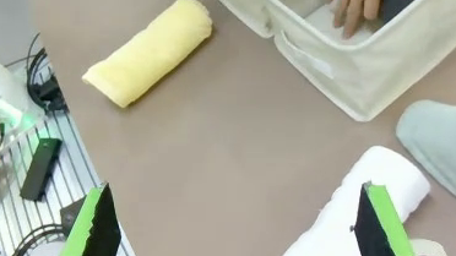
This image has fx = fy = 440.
Measured end to end, the yellow roll located at <133, 70> is approximately 22cm.
The yellow roll located at <133, 70> has a width of 8cm.
